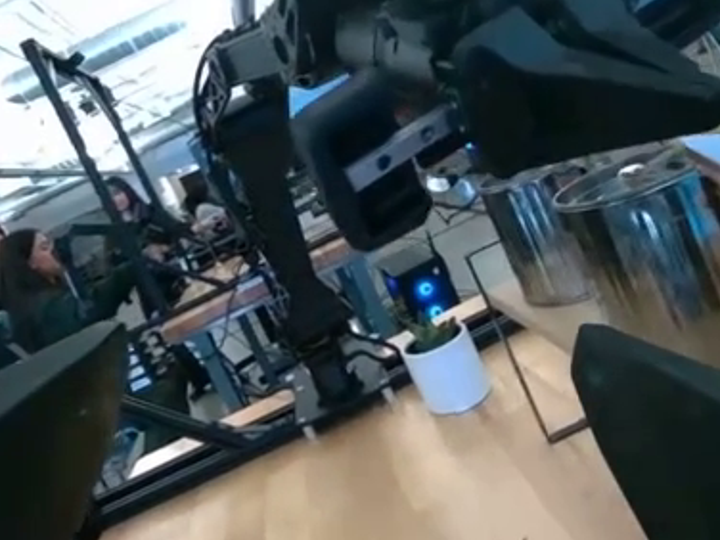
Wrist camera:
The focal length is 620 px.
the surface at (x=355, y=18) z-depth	31.8 cm
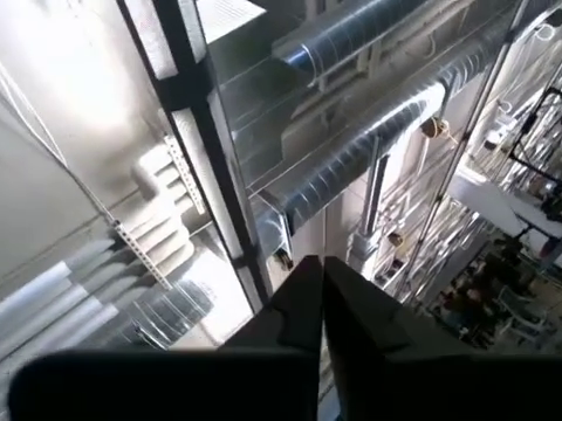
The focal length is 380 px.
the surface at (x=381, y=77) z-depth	299.2 cm
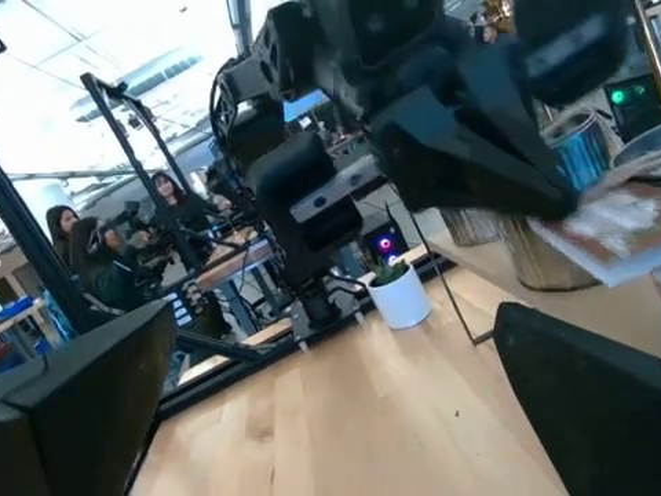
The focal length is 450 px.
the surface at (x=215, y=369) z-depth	82.0 cm
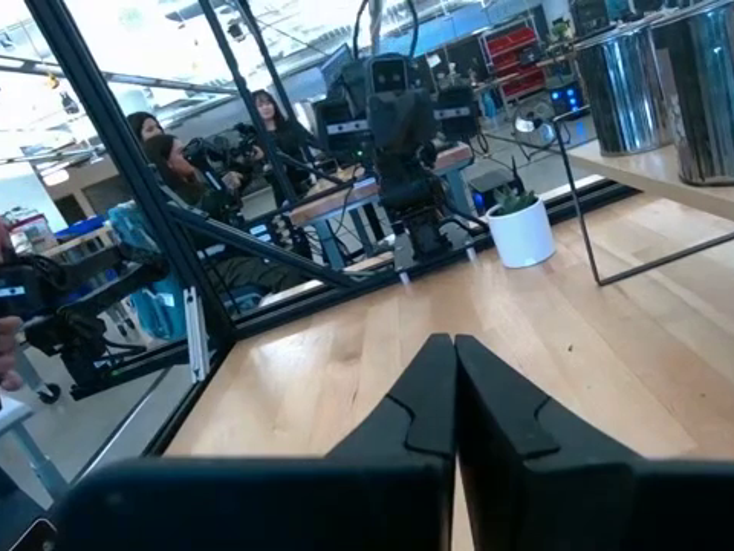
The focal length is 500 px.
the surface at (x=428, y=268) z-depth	75.3 cm
